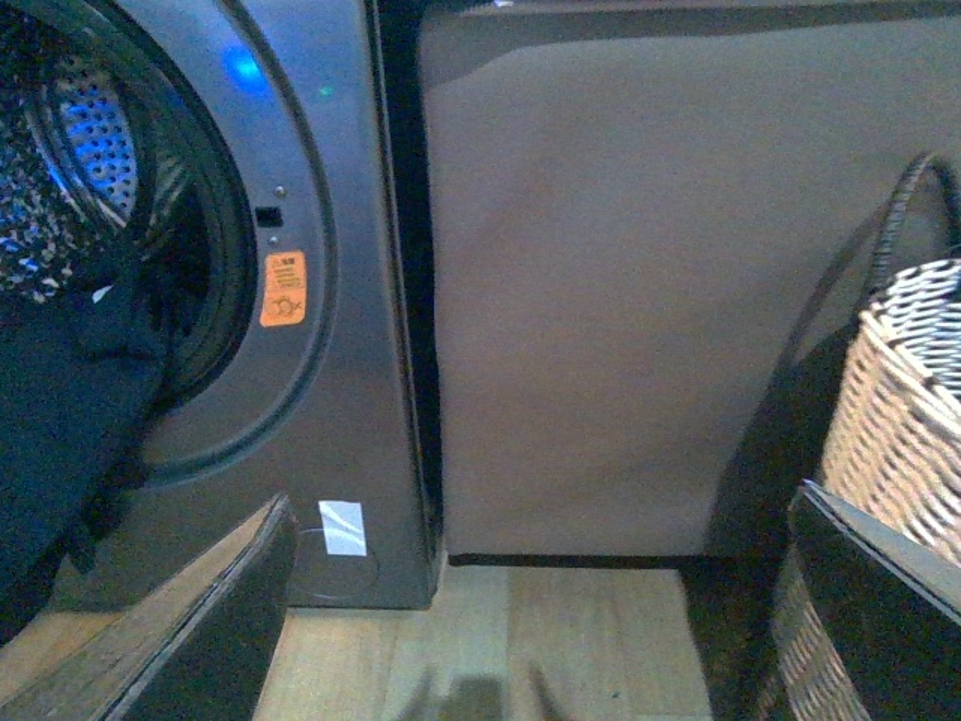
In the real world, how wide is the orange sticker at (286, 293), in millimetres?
27 millimetres
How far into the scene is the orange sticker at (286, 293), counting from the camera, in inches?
15.8 inches
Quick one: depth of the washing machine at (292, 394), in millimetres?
447 millimetres
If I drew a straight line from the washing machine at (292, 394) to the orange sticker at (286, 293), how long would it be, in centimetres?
8.4 centimetres
